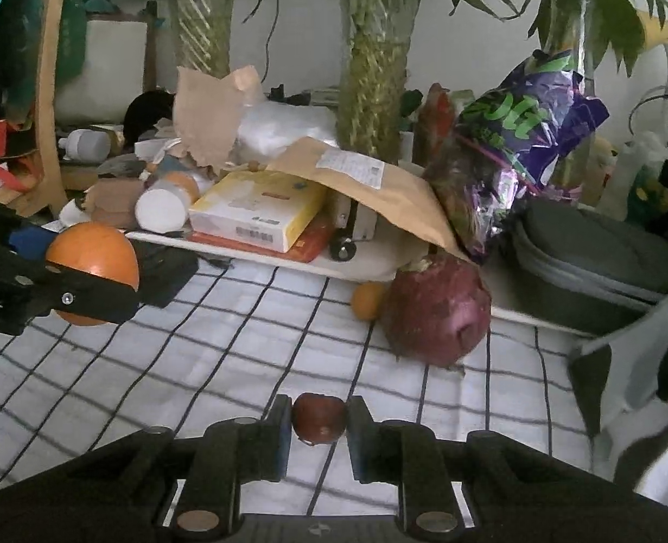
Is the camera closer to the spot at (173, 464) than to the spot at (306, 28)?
yep
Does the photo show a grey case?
yep
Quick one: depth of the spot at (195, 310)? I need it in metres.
0.315 metres
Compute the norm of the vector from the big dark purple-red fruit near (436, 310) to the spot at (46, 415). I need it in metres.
0.273 metres
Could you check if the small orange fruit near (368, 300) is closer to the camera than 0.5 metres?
yep
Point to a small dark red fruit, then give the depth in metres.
(319, 418), 0.120 metres
